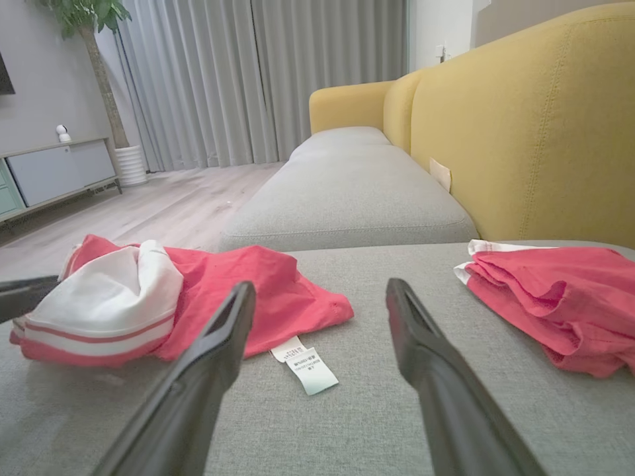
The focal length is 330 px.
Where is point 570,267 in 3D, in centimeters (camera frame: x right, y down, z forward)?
(22.0, 2.5, 27.8)

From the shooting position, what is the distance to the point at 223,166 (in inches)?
154.43

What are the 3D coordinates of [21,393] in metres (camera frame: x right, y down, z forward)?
(-0.243, 0.126, 0.246)

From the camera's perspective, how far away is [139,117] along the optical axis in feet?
12.582

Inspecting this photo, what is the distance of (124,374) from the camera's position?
25.4 cm

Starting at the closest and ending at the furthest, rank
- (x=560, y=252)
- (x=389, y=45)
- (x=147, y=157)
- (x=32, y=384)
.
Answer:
(x=32, y=384)
(x=560, y=252)
(x=389, y=45)
(x=147, y=157)

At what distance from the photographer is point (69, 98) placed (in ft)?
9.609

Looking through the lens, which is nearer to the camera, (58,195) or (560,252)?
(560,252)

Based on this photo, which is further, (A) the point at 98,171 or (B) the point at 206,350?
(A) the point at 98,171

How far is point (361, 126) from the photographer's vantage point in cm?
280.2

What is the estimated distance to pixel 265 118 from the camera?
3746 mm

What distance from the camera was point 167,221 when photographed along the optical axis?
2039 millimetres

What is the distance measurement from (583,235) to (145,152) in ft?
14.451

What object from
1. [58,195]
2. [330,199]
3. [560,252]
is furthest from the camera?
[58,195]

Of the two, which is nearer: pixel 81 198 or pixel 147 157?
pixel 81 198

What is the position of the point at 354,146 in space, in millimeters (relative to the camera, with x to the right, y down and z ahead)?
(169, -420, 1540)

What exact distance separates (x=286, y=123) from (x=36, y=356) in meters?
3.816

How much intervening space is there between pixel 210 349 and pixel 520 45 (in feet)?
2.402

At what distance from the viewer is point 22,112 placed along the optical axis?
247.2 cm

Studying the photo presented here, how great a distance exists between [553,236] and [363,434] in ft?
1.757

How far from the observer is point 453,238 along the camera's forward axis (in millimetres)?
644

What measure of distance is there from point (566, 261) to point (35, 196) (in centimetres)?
281.3

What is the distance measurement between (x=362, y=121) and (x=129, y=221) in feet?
6.337
